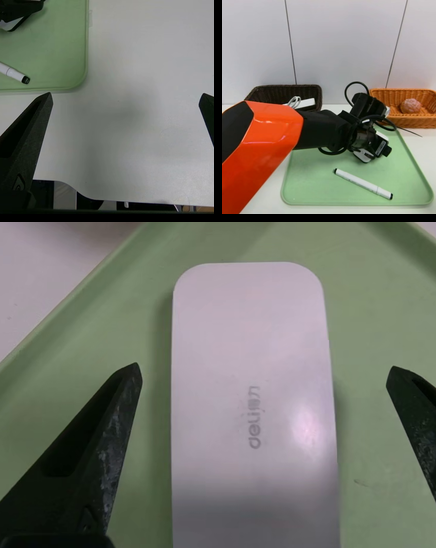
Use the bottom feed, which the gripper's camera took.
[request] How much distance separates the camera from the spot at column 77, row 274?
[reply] Somewhere near 16.9 centimeters.
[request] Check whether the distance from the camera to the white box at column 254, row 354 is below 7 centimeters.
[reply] no
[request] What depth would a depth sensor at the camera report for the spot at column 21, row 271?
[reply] Roughly 17.2 centimeters from the viewpoint.
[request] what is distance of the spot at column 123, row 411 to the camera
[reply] Looks like 10.6 centimeters.
